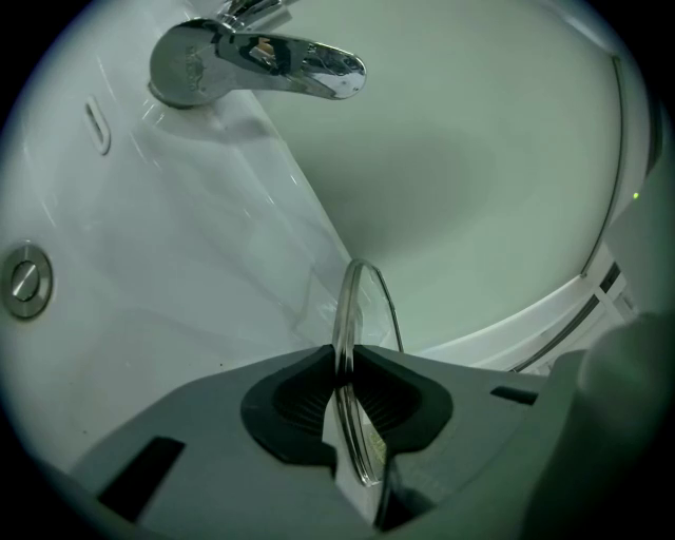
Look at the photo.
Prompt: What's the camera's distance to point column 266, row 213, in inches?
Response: 5.6 inches

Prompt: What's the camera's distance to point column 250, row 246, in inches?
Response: 5.3 inches

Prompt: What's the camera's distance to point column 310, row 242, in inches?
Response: 7.2 inches

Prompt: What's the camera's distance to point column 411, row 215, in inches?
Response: 13.0 inches

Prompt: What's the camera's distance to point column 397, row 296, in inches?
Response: 20.2 inches

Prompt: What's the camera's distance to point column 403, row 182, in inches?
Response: 11.1 inches

